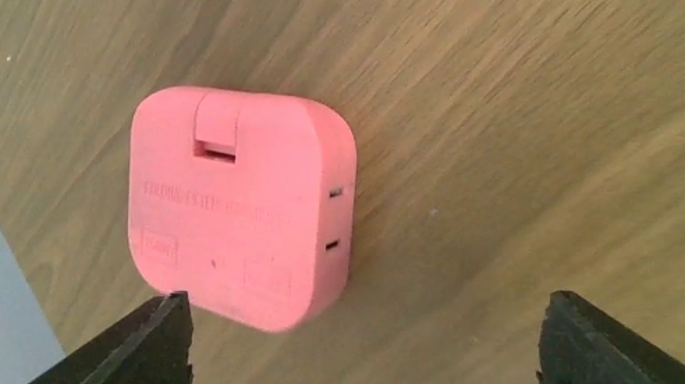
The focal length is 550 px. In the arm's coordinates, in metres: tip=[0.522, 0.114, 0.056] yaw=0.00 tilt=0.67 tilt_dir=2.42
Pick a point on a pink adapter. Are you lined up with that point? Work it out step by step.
Pink adapter: pixel (241, 178)
Where the gripper would land if lowered vertically: (441, 276)
Offset right in the image ≈ -0.044 m
Offset up in the image ≈ 0.023 m
Image right, in the arm's axes = (cos(yaw), sin(yaw)) = (cos(0.00), sin(0.00)) = (1.000, 0.000)
Image up, in the arm's axes = (-sin(yaw), cos(yaw)) = (0.000, 1.000)
Move = offset right × image right + offset up × image up = -0.044 × (1.000, 0.000) + 0.023 × (0.000, 1.000) = (-0.044, 0.023) m
New position = tip + move = (0.522, 0.114) + (-0.044, 0.023) = (0.478, 0.137) m
Distance to move = √((-0.044)² + 0.023²) = 0.050 m
Lined up (within 0.02 m)? 0.050 ≥ 0.02, so no
